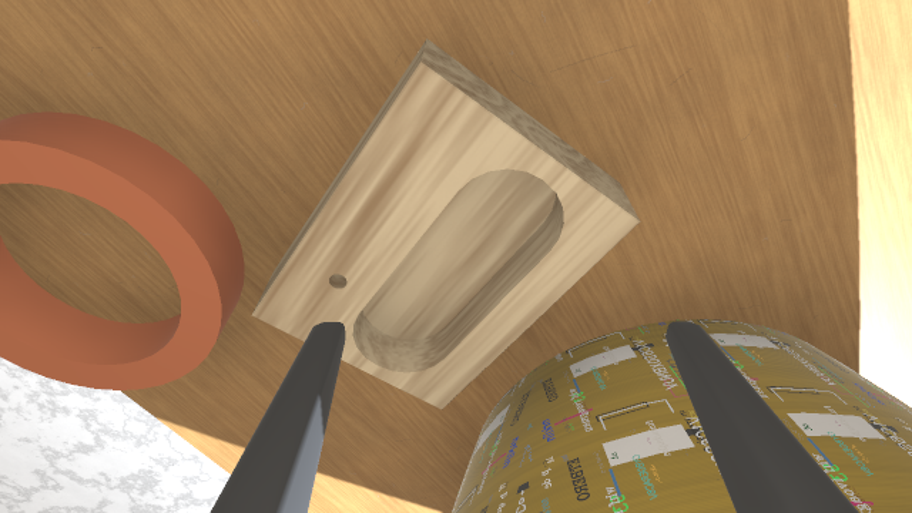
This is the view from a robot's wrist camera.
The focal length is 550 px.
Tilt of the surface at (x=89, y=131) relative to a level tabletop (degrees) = 90
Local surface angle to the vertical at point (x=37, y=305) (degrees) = 0
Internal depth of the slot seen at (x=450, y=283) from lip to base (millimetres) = 18
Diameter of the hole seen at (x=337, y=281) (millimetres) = 6
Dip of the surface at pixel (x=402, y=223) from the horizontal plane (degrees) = 0
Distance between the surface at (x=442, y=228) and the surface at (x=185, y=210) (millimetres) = 84
